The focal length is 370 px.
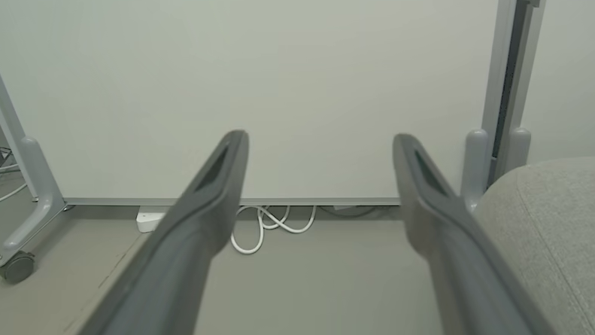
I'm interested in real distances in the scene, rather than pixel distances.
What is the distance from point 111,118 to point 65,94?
10.1 centimetres

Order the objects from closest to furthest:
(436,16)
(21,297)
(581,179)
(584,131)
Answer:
(581,179), (436,16), (584,131), (21,297)

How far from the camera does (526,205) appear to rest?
36.3 cm

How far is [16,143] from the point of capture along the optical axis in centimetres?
85.4

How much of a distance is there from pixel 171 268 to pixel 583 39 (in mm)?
739

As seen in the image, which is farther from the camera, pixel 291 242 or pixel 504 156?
pixel 291 242

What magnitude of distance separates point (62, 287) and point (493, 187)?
2.716 ft

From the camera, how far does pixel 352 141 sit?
729 mm

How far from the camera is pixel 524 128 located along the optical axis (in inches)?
26.11

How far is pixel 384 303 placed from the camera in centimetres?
67.9

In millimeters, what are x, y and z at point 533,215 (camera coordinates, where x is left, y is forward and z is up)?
(-230, 347, -48)

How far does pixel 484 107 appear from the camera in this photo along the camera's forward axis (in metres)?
0.651

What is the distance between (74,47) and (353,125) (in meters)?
0.555

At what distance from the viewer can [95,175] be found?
0.873 m

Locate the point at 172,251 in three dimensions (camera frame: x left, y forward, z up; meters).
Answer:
(0.024, 0.074, -0.016)

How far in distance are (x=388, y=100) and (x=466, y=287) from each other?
2.092 feet

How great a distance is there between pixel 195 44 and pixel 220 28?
0.058 meters

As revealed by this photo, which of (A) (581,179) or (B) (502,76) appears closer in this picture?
(A) (581,179)

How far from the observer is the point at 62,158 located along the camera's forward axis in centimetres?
85.7

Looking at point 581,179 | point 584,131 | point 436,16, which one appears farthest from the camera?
point 584,131

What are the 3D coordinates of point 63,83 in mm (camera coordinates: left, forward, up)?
(471, 750, 169)

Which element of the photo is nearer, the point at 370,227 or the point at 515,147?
the point at 515,147

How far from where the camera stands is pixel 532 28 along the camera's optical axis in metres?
0.563
